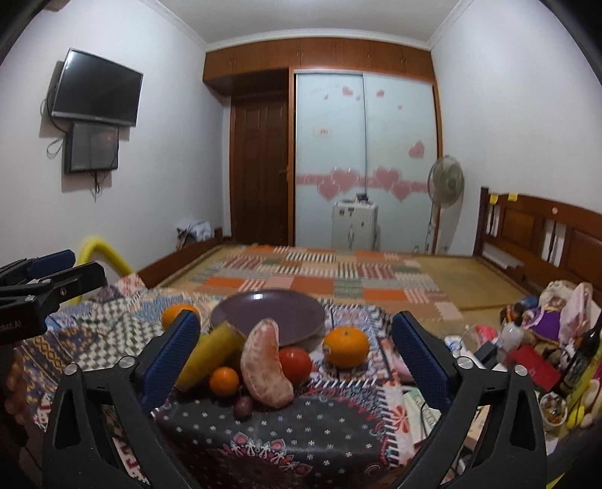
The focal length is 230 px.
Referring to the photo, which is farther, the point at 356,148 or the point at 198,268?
the point at 356,148

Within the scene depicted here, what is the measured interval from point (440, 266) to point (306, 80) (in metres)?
2.101

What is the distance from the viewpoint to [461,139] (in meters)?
1.459

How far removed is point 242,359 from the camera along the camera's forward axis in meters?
0.235

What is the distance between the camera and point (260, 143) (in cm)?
272.5

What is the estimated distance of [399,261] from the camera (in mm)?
1279

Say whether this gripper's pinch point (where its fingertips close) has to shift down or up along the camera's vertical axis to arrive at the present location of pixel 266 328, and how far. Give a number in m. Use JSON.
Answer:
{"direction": "down", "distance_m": 0.055}

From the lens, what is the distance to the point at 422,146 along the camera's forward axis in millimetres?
1899

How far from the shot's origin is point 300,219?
7.598 feet

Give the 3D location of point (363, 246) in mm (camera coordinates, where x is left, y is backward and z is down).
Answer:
(-577, -1885, -24)

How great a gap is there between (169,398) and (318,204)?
2171 millimetres

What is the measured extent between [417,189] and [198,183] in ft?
7.522

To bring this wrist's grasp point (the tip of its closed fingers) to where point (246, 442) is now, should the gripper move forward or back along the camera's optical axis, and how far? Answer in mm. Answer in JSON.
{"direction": "forward", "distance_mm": 36}

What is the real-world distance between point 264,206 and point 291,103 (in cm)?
135.1

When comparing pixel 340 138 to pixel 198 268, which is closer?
pixel 198 268

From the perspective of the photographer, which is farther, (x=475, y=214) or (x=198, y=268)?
(x=475, y=214)

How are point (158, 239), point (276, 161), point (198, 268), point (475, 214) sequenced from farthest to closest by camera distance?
point (276, 161), point (158, 239), point (475, 214), point (198, 268)

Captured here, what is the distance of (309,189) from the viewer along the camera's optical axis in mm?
2231

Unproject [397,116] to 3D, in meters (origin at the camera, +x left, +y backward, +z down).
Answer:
(-1.023, -1.865, -1.315)

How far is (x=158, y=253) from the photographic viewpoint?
172.7 centimetres

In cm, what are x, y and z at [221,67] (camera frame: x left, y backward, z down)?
(80.6, -191.4, -203.5)

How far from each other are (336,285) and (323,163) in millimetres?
1527

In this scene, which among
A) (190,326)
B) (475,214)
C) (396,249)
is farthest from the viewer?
(396,249)

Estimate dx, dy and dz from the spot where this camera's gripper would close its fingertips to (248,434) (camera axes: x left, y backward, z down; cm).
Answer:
(4.6, -4.6, 14.8)

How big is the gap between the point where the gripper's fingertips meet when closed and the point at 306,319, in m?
0.267

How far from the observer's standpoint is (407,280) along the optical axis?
39.89 inches

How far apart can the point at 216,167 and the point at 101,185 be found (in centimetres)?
179.0
